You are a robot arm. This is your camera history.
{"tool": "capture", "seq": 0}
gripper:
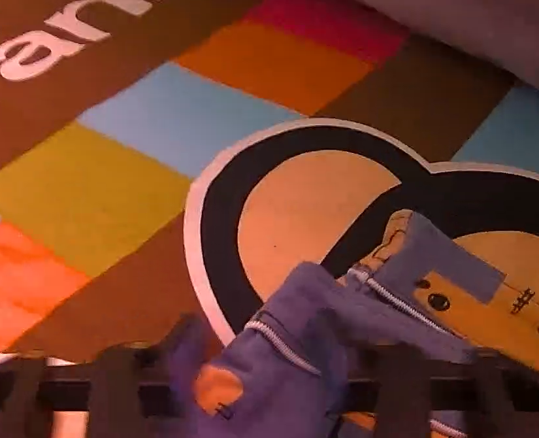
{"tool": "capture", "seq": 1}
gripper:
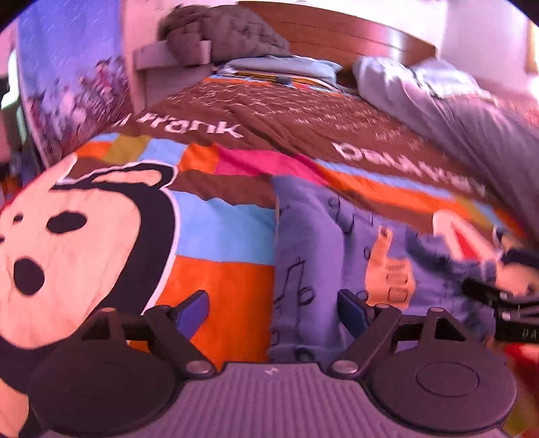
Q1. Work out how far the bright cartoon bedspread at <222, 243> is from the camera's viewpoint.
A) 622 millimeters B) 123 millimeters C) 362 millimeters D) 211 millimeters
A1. D) 211 millimeters

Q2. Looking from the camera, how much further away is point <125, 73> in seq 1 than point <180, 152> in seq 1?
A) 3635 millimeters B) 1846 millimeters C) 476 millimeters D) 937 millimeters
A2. C) 476 millimeters

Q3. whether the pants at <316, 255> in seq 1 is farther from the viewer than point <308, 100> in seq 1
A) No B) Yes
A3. A) No

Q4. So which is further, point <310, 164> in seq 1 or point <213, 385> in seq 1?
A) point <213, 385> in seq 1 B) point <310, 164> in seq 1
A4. B) point <310, 164> in seq 1

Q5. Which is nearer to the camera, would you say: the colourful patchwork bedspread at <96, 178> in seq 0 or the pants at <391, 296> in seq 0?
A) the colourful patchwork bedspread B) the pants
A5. B) the pants

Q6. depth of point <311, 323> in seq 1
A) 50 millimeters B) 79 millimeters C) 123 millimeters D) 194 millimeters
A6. C) 123 millimeters

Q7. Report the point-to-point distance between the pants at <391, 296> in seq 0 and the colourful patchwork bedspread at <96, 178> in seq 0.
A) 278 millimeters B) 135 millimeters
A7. B) 135 millimeters

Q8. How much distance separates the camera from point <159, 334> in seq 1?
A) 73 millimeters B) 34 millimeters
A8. A) 73 millimeters

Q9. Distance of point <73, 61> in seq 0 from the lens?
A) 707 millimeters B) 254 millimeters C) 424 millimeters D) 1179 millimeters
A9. B) 254 millimeters

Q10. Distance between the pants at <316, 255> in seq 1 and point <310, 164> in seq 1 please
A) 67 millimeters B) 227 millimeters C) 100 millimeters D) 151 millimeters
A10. B) 227 millimeters

